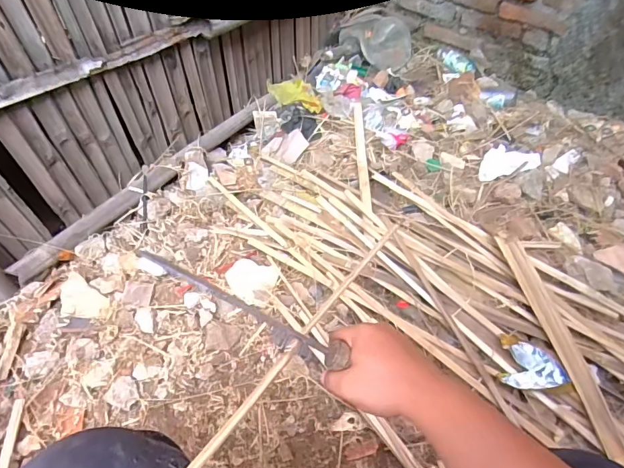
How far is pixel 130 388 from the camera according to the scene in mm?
767

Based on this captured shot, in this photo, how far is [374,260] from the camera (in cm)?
90.1

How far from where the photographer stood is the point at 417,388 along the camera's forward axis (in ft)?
1.195

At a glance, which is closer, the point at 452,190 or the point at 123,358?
the point at 123,358

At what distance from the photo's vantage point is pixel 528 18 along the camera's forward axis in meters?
1.259

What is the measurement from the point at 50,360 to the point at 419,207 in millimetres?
836

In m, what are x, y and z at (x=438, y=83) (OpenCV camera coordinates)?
(0.415, -0.495, 1.360)

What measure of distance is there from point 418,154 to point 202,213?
595 millimetres

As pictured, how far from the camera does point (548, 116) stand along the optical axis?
1290 millimetres

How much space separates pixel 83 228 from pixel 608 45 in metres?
1.454

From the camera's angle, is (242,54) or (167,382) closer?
(167,382)

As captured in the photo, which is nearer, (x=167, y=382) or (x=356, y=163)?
(x=167, y=382)

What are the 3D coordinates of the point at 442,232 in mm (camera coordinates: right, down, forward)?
(306, -4, 974)

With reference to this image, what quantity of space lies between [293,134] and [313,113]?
0.126 meters

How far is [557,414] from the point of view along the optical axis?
2.382 ft

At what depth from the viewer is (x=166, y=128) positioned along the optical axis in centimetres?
103.4

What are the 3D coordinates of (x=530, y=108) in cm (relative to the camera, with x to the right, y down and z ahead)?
(67.1, -38.6, 127.6)

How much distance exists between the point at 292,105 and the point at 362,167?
0.353m

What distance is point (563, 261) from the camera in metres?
0.911

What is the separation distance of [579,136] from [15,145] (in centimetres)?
140.2

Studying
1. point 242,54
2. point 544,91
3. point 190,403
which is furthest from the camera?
point 544,91

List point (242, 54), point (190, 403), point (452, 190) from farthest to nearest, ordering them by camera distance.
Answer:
point (242, 54) → point (452, 190) → point (190, 403)

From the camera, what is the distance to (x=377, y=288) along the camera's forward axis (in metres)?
0.916
